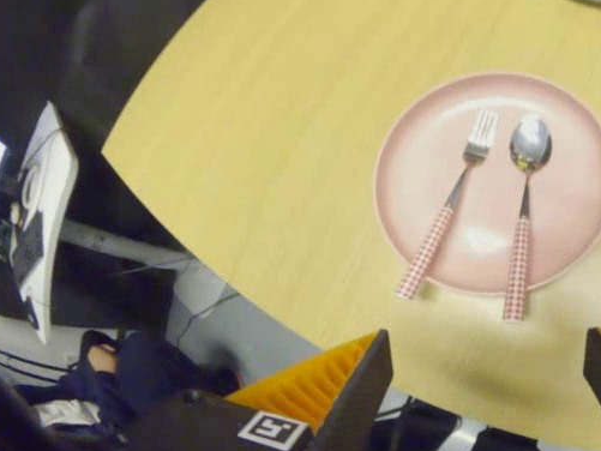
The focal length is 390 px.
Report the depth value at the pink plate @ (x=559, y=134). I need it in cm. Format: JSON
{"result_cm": 24.7}
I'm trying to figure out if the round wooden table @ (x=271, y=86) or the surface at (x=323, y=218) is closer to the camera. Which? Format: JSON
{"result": "surface at (x=323, y=218)"}
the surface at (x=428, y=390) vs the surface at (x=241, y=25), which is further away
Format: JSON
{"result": "surface at (x=241, y=25)"}
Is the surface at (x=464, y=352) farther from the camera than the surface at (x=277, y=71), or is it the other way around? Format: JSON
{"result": "surface at (x=277, y=71)"}
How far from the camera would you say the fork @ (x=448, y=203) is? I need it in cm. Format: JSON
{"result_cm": 27.3}
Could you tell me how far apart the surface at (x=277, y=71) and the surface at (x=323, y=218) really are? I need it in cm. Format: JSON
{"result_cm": 22.5}
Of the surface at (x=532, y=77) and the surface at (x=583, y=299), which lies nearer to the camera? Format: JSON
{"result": "surface at (x=583, y=299)"}
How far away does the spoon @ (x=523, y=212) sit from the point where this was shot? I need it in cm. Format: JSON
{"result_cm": 24.5}
